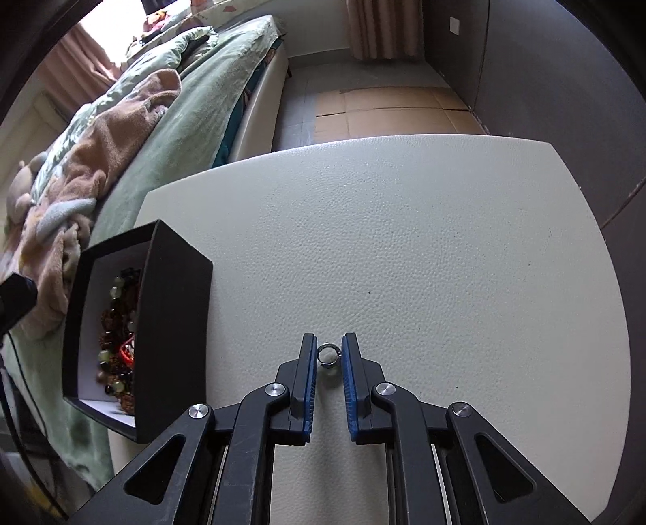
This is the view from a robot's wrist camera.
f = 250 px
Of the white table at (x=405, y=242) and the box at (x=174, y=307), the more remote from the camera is the white table.
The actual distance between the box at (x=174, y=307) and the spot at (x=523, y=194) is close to 248 mm.
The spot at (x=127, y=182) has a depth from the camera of 258 mm.
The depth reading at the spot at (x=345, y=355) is 100 mm.
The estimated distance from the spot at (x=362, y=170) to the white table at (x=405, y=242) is 66 mm.
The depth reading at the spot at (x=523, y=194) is 139 mm.
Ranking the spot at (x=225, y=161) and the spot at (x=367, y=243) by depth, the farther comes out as the spot at (x=225, y=161).
